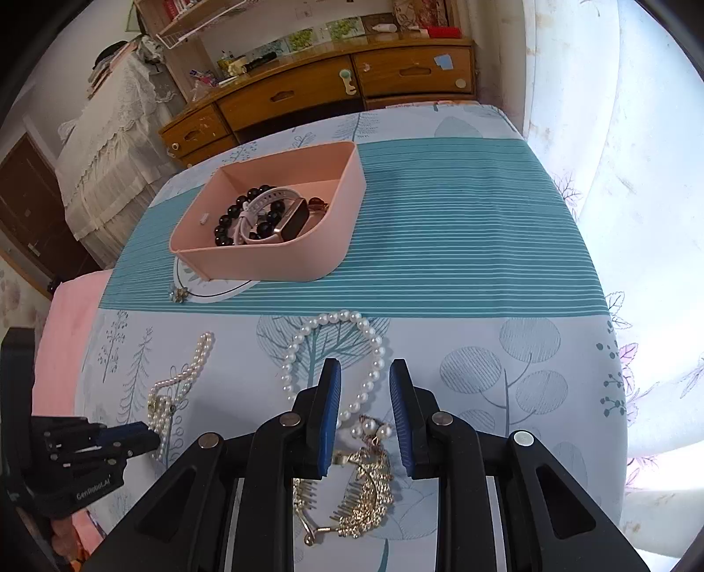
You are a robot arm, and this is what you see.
<question>Work out how far pixel (x=466, y=180) is from pixel (x=561, y=338). Measure in m.</question>
<answer>0.166</answer>
<question>Where along the depth axis is pixel (x=461, y=413), counting from the camera, in m?</question>
<answer>0.139</answer>
<question>Checking: how far is pixel (x=553, y=133) from my camera right now, in m?</question>
<answer>0.267</answer>
<question>Now find how far pixel (x=425, y=473) is from pixel (x=461, y=413). Measure in m.</question>
<answer>0.084</answer>
